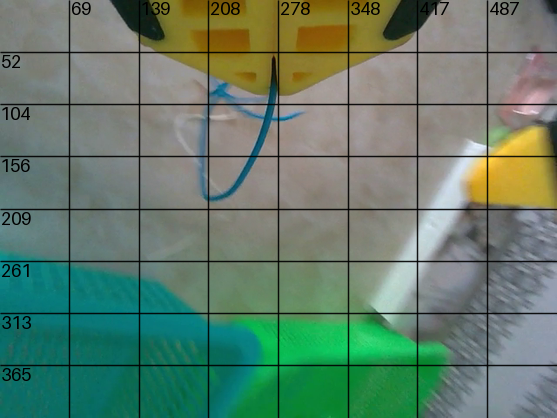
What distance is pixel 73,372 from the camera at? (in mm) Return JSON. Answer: {"answer_mm": 279}
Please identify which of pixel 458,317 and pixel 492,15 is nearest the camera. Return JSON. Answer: {"answer": "pixel 492,15"}
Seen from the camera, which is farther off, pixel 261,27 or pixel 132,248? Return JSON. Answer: {"answer": "pixel 132,248"}
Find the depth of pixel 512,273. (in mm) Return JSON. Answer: {"answer_mm": 578}
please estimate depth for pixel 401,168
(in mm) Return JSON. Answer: {"answer_mm": 396}
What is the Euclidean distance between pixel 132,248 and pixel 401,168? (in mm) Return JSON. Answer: {"answer_mm": 297}
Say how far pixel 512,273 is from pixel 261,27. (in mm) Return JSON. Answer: {"answer_mm": 672}
